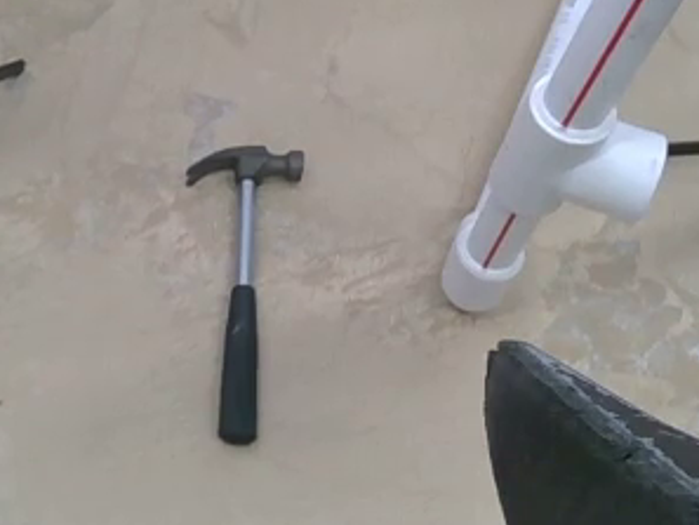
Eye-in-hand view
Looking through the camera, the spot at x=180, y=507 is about 18.8 inches away.
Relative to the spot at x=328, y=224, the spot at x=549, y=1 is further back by 3.9 inches.
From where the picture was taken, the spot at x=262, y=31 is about 24.3 inches away.
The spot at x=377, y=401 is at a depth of 20.3 inches.
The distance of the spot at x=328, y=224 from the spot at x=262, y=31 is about 5.6 inches.
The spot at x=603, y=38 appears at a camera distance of 13.6 inches.
